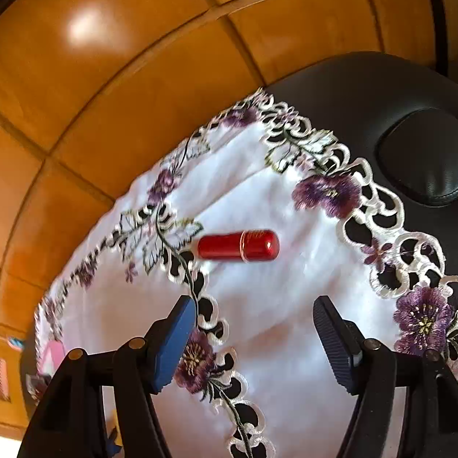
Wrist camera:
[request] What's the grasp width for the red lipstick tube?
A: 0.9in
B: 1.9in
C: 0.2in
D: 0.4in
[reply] A: 0.9in
